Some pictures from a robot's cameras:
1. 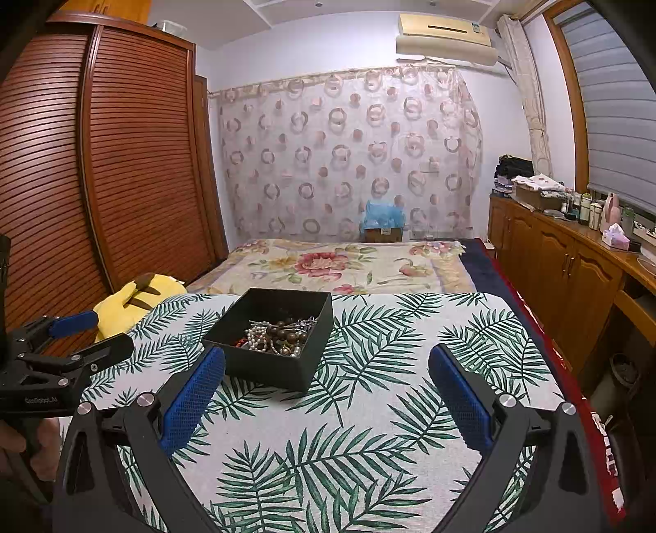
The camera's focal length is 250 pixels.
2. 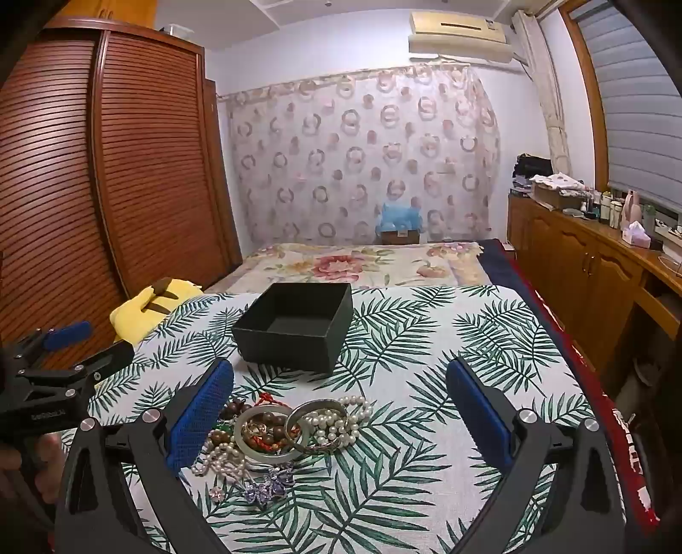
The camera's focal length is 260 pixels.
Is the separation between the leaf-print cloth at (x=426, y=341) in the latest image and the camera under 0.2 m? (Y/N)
N

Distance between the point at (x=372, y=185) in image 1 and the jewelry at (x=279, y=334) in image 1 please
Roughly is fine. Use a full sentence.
The point at (x=372, y=185) in image 1 and the jewelry at (x=279, y=334) in image 1 are 2.0 m apart.

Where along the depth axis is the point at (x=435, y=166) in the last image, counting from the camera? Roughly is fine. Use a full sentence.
The camera is separated from the point at (x=435, y=166) in the last image by 1.9 m.

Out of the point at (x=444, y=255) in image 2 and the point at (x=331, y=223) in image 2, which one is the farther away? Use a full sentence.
Comparing the point at (x=444, y=255) in image 2 with the point at (x=331, y=223) in image 2, the object at greater depth is the point at (x=331, y=223) in image 2.

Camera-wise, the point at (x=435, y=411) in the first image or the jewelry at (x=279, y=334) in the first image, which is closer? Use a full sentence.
In the depth comparison of the point at (x=435, y=411) in the first image and the jewelry at (x=279, y=334) in the first image, the closer one is the point at (x=435, y=411) in the first image.

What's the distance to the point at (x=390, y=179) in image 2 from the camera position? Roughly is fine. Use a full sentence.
Seen from the camera, the point at (x=390, y=179) in image 2 lies at a depth of 2.0 m.

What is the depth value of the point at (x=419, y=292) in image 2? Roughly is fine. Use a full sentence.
As far as I can tell, the point at (x=419, y=292) in image 2 is 0.4 m from the camera.

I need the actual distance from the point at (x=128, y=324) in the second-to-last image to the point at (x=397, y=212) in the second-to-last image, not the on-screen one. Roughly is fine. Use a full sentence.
The point at (x=397, y=212) in the second-to-last image lies at a distance from the point at (x=128, y=324) in the second-to-last image of about 2.0 m.

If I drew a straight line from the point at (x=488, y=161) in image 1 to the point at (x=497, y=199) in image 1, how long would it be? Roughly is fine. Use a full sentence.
distance from the point at (x=488, y=161) in image 1 to the point at (x=497, y=199) in image 1 is roughly 0.3 m

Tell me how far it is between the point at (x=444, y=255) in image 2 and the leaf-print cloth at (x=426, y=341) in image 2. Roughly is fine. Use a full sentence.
A straight line from the point at (x=444, y=255) in image 2 to the leaf-print cloth at (x=426, y=341) in image 2 would be 1.1 m long.

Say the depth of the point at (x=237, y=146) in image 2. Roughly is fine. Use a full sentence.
The estimated depth of the point at (x=237, y=146) in image 2 from the camera is 2.0 m.

